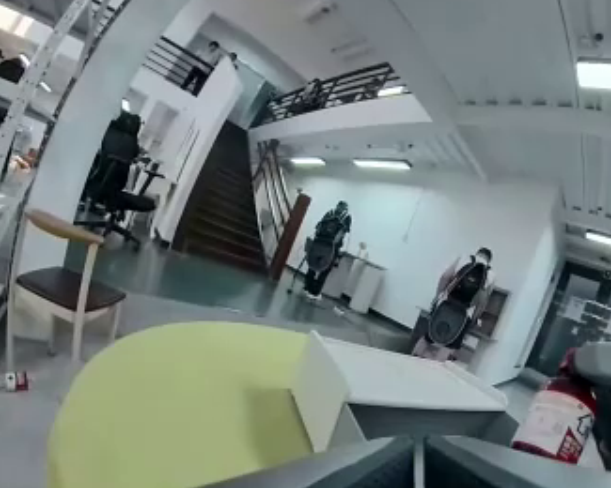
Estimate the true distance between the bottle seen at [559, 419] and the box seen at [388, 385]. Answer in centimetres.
16.3 centimetres
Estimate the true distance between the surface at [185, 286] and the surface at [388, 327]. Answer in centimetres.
232.5 centimetres
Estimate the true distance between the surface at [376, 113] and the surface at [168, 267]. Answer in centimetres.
286.7 centimetres
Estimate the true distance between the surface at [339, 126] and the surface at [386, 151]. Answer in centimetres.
94.5 centimetres
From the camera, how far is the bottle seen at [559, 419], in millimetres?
92 millimetres
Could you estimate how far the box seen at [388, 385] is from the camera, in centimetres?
23.8 centimetres
